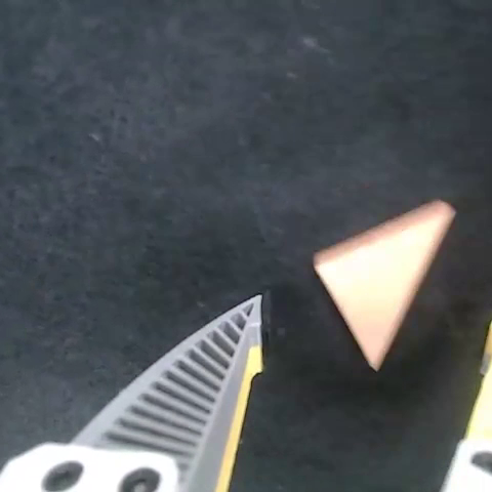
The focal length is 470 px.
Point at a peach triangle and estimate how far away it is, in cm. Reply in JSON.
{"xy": [383, 275], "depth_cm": 12.1}
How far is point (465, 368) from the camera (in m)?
0.140
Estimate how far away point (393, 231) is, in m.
0.118
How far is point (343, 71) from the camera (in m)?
0.105
